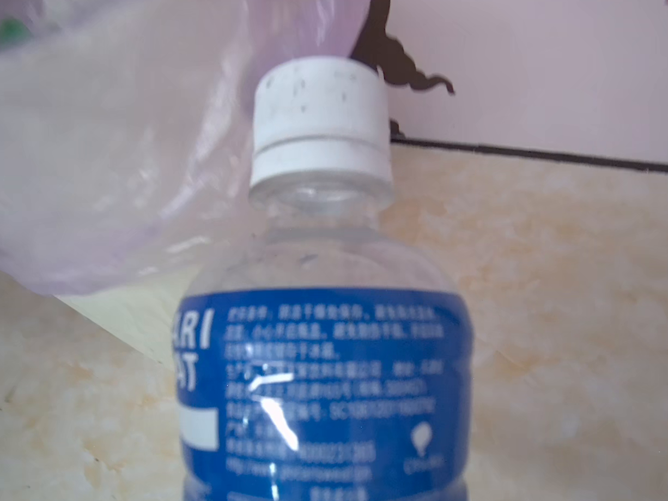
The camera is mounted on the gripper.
If this image loads line by line from the bottom up, which of the blue-labelled bottle at pixel 322,337 or the white cap at pixel 322,116 appears on screen first? -> The blue-labelled bottle
In a coordinate system for this image where y increases upward, would the blue-labelled bottle at pixel 322,337 get a higher y value than the white cap at pixel 322,116? -> No
